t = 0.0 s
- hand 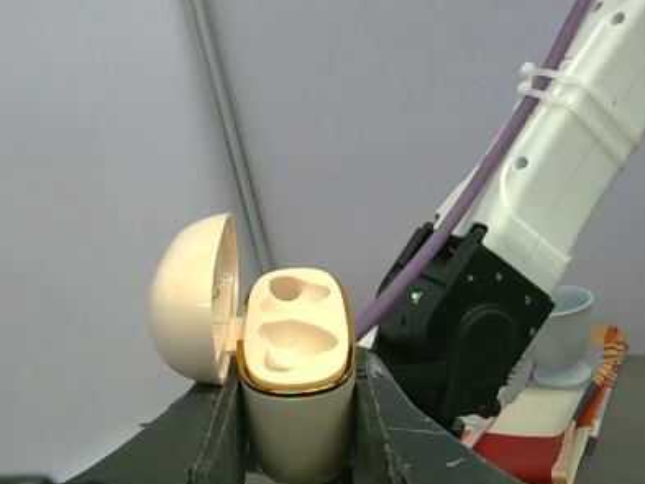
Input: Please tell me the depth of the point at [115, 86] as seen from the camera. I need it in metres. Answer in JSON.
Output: {"value_m": 0.890}
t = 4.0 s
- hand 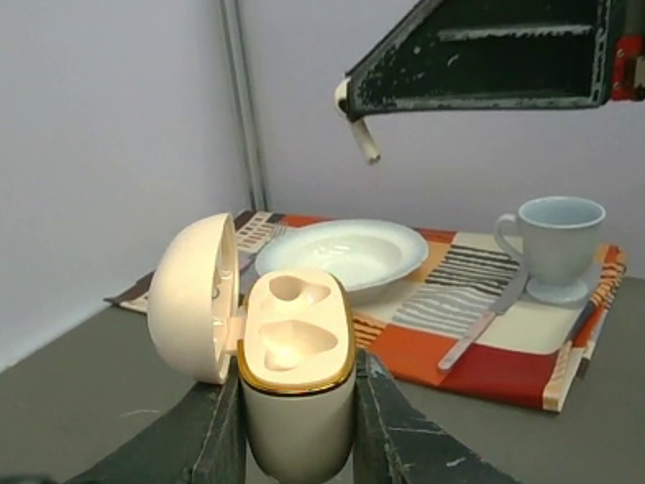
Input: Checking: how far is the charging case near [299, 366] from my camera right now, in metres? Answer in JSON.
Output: {"value_m": 0.118}
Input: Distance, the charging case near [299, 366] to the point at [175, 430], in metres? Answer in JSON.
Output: {"value_m": 0.029}
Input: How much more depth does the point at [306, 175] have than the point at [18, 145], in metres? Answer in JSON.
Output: {"value_m": 0.307}
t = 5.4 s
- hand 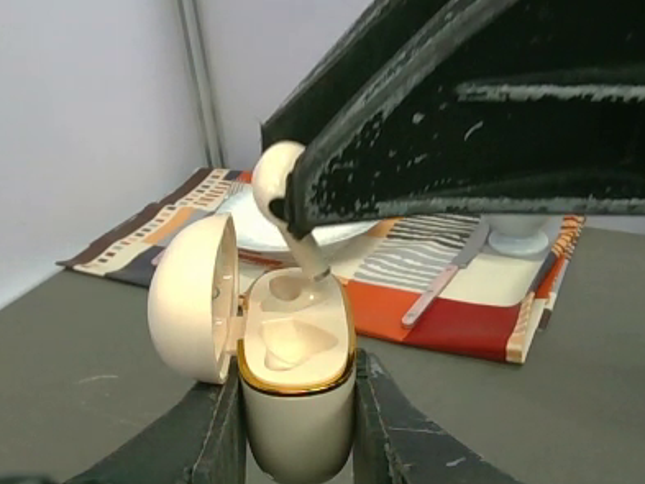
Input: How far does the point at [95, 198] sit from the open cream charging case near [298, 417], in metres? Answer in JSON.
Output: {"value_m": 0.800}
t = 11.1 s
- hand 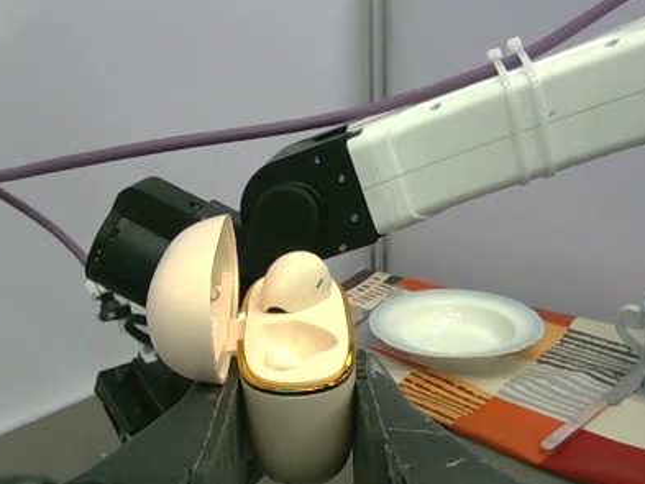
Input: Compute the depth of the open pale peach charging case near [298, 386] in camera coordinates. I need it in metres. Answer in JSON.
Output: {"value_m": 0.110}
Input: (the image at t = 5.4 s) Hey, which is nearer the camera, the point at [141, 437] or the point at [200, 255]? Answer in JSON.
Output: {"value": "point at [141, 437]"}
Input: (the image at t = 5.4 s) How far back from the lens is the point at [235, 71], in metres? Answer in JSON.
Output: {"value_m": 0.969}
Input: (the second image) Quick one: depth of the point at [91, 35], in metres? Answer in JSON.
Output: {"value_m": 0.777}
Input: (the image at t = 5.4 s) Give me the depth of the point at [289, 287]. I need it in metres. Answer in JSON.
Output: {"value_m": 0.136}
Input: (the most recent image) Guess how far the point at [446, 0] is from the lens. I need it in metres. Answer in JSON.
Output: {"value_m": 0.932}
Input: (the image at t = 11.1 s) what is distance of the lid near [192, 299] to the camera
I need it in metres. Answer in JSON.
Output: {"value_m": 0.110}
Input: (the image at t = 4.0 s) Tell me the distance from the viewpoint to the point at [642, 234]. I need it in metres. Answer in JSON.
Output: {"value_m": 0.778}
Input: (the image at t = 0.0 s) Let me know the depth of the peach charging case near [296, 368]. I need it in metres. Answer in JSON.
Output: {"value_m": 0.118}
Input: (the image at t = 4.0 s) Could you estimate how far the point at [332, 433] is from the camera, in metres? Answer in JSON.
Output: {"value_m": 0.119}
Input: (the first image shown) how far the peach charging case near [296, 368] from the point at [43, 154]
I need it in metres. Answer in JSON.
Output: {"value_m": 0.765}
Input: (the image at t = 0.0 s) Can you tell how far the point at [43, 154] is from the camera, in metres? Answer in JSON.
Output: {"value_m": 0.790}
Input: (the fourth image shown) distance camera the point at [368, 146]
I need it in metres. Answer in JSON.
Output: {"value_m": 0.319}
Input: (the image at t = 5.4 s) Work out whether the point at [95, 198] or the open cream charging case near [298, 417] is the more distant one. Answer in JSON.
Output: {"value": "point at [95, 198]"}
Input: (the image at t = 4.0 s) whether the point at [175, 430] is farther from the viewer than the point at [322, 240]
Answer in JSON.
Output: {"value": false}
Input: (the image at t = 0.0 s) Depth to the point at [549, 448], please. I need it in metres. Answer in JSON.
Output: {"value_m": 0.615}
